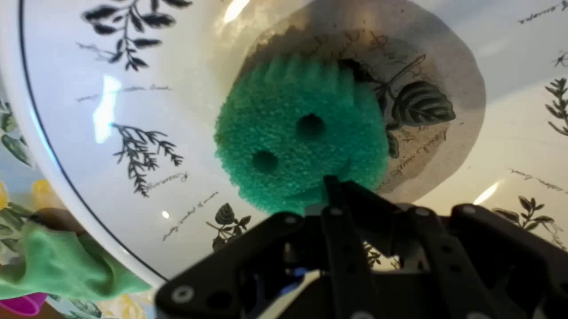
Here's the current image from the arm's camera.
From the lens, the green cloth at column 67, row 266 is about 32.4 cm away.
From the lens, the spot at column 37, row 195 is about 31.6 cm away.
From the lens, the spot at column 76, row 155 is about 19.2 cm away.
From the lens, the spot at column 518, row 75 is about 16.6 cm away.
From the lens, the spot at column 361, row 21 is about 16.8 cm away.
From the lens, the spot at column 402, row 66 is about 17.7 cm away.
